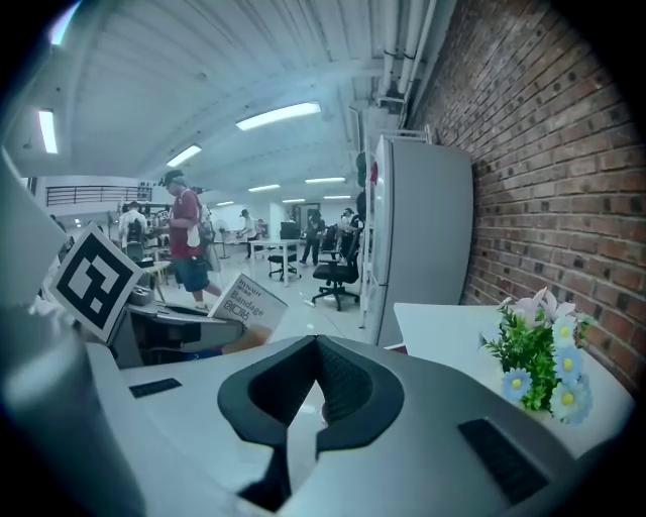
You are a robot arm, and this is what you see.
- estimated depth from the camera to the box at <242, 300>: 185 mm
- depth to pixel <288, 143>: 2674 mm
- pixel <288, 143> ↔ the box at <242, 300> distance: 3545 mm
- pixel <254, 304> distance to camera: 197 mm
